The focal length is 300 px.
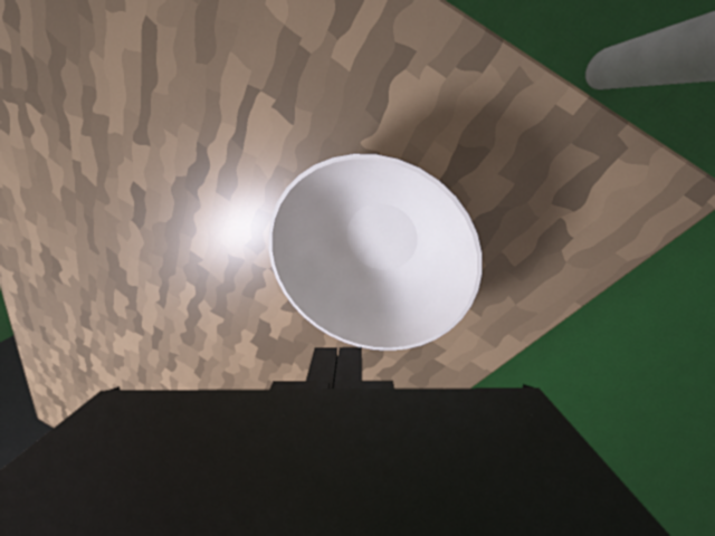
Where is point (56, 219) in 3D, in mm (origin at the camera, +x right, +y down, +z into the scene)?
(-423, -68, 420)

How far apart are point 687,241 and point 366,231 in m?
1.13

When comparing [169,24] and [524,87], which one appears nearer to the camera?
[524,87]

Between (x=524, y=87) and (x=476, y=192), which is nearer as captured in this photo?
(x=524, y=87)

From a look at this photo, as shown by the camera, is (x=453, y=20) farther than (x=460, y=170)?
No

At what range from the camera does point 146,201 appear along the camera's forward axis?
359 mm

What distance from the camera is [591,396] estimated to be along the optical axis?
122.6cm

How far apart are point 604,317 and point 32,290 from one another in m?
1.55

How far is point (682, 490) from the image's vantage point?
132.7 cm

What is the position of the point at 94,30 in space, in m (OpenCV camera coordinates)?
(-0.244, -0.220, 0.277)

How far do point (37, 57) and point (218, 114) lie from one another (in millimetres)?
211

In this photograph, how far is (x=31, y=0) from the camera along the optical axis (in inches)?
11.02

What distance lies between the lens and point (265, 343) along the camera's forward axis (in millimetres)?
424

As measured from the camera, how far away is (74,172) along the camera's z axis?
369 mm

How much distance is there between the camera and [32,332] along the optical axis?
0.61 metres

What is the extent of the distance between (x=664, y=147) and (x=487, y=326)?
19.4 cm

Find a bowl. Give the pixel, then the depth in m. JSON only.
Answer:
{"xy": [374, 251], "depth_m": 0.302}

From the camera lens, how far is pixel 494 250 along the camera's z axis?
0.892ft
